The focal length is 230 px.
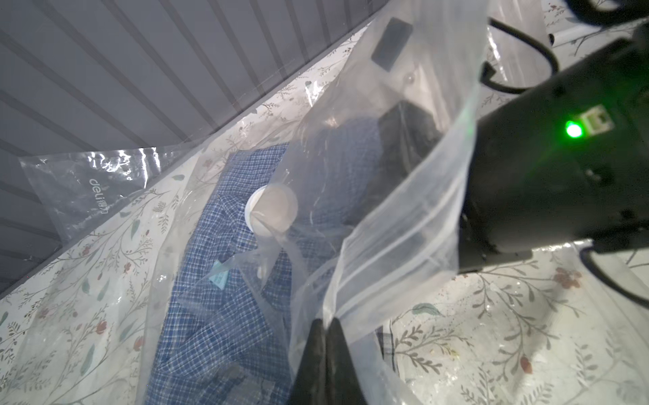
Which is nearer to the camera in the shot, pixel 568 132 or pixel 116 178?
pixel 568 132

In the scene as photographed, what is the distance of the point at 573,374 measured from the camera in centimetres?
17.2

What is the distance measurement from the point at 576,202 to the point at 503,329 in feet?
0.60

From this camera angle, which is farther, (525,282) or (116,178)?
(116,178)

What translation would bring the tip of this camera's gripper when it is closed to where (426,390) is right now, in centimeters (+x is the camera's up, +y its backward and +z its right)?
(-9.8, -9.5, 8.5)

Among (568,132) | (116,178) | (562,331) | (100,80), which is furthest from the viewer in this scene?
(116,178)

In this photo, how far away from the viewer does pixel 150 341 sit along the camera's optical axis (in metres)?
0.27

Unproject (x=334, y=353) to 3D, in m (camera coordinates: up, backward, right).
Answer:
(-0.046, -0.074, 0.003)

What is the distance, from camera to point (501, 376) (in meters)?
0.18

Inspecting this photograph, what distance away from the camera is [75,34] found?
11.09 inches

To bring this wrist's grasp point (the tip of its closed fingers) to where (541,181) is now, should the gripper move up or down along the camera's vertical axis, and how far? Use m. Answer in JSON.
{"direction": "up", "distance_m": 0.056}

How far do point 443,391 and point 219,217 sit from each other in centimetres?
30.5

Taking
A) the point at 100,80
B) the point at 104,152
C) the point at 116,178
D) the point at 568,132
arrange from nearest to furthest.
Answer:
the point at 568,132 < the point at 100,80 < the point at 104,152 < the point at 116,178

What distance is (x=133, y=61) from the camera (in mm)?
325

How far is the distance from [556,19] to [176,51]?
56.0 centimetres

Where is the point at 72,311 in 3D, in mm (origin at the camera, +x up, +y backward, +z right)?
(-150, -327, -364)

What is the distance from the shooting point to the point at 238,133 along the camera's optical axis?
0.40m

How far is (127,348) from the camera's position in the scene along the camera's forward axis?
0.913 feet

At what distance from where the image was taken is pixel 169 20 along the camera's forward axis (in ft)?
1.05

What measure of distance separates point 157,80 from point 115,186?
19.2cm

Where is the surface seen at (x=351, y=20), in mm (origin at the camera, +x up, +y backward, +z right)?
(345, -462, 55)

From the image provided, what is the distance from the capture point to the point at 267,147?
14.15 inches

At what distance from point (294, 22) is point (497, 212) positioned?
46.6 cm

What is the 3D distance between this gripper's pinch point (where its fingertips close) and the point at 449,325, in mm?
167

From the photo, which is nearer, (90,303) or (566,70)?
(566,70)

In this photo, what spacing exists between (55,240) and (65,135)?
18.5 centimetres

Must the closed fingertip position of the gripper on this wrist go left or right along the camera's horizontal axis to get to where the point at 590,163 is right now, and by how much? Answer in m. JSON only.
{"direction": "right", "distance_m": 0.074}
